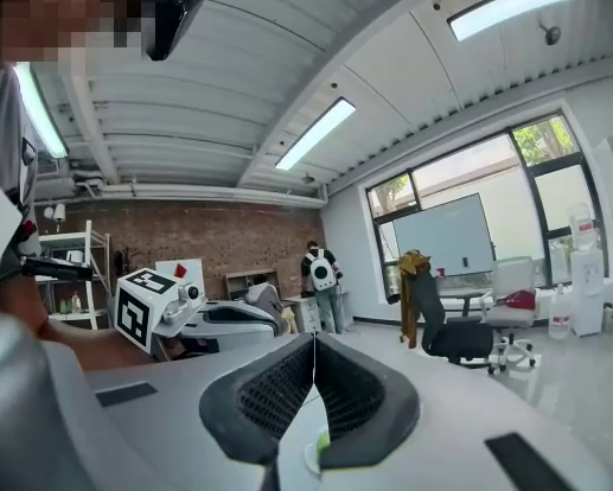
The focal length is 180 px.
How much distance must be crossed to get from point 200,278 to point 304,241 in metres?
2.077

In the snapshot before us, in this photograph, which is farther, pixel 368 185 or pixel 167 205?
pixel 368 185

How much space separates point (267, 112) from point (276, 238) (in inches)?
80.64

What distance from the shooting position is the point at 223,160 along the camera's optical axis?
7.468 feet

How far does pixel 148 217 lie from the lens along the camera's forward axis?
206.9 cm

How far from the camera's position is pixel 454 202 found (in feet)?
5.412

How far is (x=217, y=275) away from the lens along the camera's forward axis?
2.494m

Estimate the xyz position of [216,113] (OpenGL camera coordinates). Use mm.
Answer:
(-919, 1324, -1464)

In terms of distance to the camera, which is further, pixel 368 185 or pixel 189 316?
pixel 368 185

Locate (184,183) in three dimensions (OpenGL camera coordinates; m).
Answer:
(-2.030, 1.023, -2.582)

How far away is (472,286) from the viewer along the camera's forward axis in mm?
1917

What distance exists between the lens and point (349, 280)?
3.437 metres

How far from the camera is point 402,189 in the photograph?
2696 millimetres

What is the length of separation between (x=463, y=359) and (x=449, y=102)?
2.825 m

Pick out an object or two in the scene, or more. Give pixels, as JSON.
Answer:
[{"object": "office chair", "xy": [454, 329]}, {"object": "vegetable", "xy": [323, 442]}]

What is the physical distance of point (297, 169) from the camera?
283.4 cm

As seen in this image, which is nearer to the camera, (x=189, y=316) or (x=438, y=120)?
(x=189, y=316)

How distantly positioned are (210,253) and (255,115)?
1.931m
